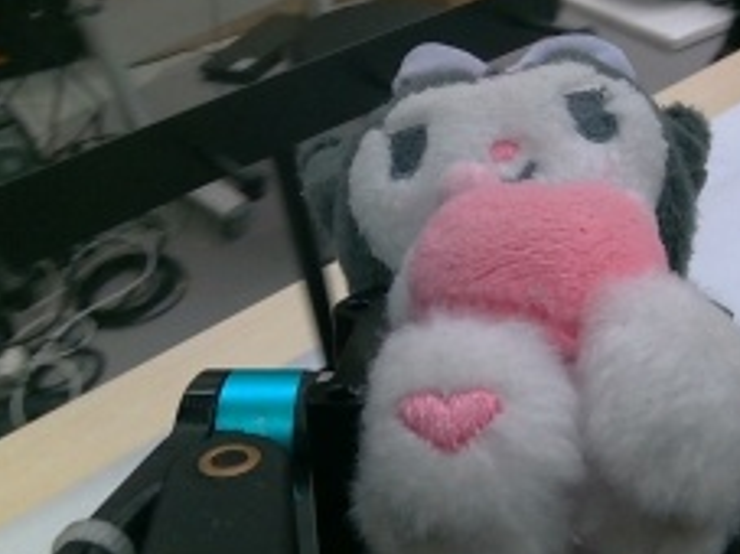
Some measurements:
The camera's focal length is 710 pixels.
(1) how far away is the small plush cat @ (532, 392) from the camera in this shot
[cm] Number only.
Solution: 6.1
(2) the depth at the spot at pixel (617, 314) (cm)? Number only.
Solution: 6.4
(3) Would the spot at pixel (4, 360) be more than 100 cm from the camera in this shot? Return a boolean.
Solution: True
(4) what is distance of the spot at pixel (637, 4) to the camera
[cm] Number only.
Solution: 230.5
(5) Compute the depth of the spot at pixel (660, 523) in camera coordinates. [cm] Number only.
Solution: 5.7
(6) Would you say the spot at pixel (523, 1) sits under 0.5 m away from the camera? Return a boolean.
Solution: True
